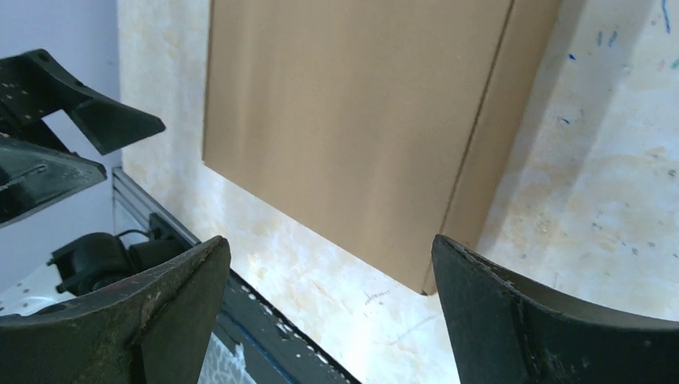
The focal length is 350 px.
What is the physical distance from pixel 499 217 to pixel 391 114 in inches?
3.94

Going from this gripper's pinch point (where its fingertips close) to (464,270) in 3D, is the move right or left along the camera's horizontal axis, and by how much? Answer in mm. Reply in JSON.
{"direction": "right", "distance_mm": 45}

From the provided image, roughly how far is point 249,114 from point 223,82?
4.6 centimetres

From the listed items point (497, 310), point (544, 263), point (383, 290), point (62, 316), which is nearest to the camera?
point (62, 316)

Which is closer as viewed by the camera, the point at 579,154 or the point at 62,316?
the point at 62,316

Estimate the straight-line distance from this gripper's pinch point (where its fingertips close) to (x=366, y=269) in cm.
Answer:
16.5

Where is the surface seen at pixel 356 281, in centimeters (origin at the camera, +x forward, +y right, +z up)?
(31.5, 1.5, -7.9)

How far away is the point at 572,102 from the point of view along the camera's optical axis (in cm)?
18.9

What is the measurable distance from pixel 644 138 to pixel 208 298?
21.6 centimetres

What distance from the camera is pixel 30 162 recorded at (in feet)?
0.756

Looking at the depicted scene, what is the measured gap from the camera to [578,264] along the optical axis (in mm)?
198

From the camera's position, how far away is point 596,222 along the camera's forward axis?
189mm

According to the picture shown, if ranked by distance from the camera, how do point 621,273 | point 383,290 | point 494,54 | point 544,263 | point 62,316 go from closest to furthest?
point 62,316, point 494,54, point 621,273, point 544,263, point 383,290

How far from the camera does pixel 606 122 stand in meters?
0.181

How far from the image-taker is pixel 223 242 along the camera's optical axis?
0.141 metres

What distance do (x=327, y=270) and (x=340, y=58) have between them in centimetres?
20.2

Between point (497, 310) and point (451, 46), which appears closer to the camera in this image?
point (497, 310)

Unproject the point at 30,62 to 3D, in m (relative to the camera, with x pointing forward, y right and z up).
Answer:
(0.290, -0.262, 0.112)

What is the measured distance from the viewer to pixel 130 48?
583 millimetres

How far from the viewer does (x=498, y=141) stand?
0.617 ft

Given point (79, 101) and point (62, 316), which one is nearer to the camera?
point (62, 316)

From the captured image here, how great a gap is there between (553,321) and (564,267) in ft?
0.541

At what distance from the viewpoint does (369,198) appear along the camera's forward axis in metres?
0.212

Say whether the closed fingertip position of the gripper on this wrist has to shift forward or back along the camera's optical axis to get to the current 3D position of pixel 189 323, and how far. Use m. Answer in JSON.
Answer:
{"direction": "back", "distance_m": 0.042}

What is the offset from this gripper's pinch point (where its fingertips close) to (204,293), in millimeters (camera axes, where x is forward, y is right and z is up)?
(-30, -43, -14)

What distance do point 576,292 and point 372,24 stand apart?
195mm

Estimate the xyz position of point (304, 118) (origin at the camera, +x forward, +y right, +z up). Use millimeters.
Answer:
(240, -24, 53)
